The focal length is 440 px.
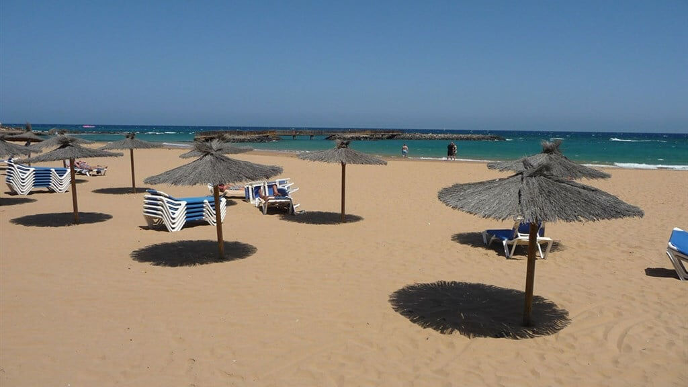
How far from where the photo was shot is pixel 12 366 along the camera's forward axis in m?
3.85

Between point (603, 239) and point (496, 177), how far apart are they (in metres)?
10.3

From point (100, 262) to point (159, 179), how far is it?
1.50 m

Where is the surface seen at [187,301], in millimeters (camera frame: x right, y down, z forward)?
(-1844, 1267, 5176)

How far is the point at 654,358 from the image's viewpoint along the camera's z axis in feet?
13.5

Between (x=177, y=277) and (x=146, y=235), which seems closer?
(x=177, y=277)

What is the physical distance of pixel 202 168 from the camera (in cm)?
651

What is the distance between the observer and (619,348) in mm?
4270

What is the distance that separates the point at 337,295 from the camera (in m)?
5.40

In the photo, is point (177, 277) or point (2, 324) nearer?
point (2, 324)

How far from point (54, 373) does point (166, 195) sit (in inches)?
203

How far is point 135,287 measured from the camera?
557 cm

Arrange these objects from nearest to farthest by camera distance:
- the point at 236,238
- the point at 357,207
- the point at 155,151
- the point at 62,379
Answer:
the point at 62,379 < the point at 236,238 < the point at 357,207 < the point at 155,151

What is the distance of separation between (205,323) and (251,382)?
122cm

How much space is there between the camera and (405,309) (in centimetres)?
504

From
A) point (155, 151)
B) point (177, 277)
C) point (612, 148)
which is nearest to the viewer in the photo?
point (177, 277)

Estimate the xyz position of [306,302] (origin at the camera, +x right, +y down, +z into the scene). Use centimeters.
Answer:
(-45, 128, 518)

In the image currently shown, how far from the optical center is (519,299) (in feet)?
17.7

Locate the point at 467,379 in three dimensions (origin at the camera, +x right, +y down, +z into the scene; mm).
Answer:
(1042, 1575, 3721)

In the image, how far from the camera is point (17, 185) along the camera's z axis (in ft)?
40.6

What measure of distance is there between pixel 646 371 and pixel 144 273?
19.4 ft

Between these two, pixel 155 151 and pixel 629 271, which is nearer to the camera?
pixel 629 271

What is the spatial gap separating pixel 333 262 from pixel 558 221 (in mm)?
3452
